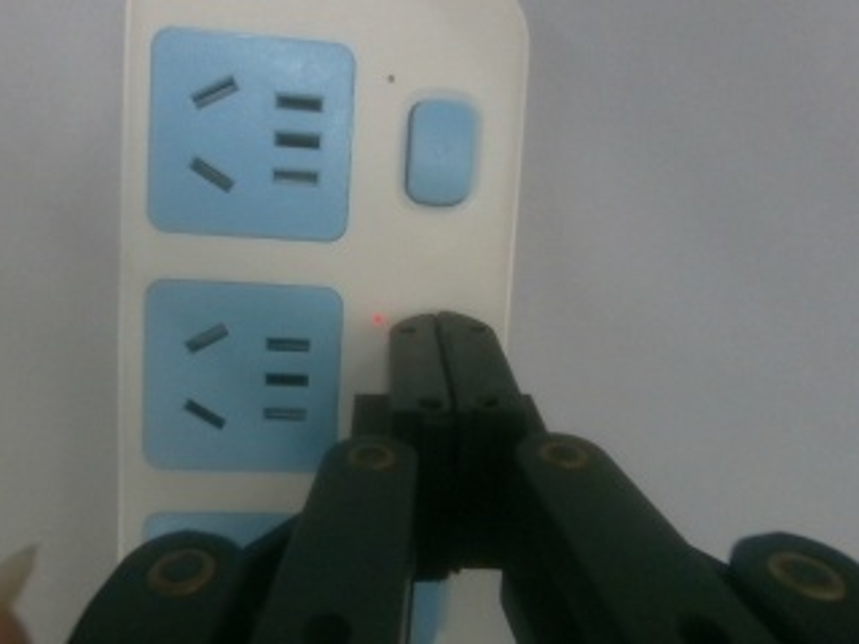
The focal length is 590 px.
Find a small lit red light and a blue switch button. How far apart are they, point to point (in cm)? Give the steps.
Small lit red light: at (377, 320), depth ≈ 10.5 cm
Blue switch button: at (441, 148), depth ≈ 10.2 cm
Difference across the image ≈ 3.2 cm
Depth difference = 10.5 − 10.2 = 0.3 cm
Straight-line distance = √(difference across the image² + depth difference²) = √(3.2² + 0.3²) = 3.2 cm
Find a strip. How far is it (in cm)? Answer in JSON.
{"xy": [259, 269], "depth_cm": 10.2}
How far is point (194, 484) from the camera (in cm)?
10.5
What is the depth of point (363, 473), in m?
0.068
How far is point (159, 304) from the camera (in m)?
0.101
